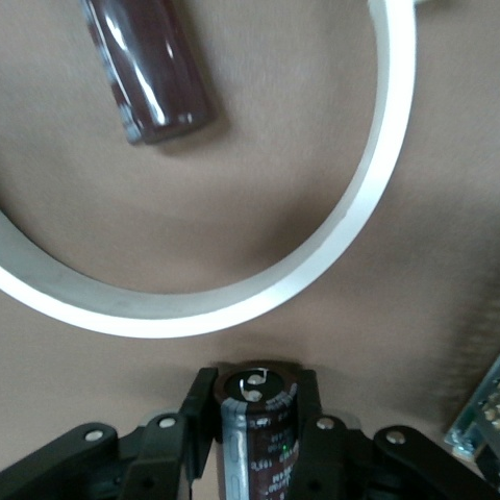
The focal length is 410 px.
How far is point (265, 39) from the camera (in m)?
0.133
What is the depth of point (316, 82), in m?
0.136
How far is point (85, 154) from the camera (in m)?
0.144
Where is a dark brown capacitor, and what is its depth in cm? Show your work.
Pixel: (154, 77)
Opposite edges: (108, 75), (188, 47)
Span in pixels = √((188 − 108)² + (75 − 47)²) = 85 px
Physical span ≈ 2.5 cm
Distance from the camera = focal length × physical span / span in pixels = 410 × 2.5 / 85 = 12.1 cm
